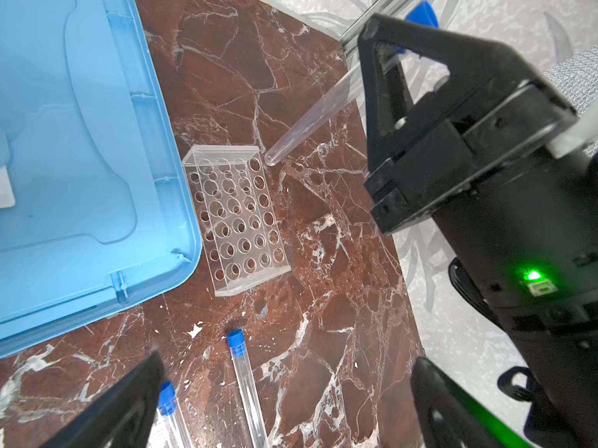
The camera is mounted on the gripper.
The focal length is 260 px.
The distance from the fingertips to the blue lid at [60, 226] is 194 mm.
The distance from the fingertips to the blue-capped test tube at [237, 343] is 167 mm.
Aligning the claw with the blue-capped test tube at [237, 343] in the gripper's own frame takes 43 mm left and 117 mm down.
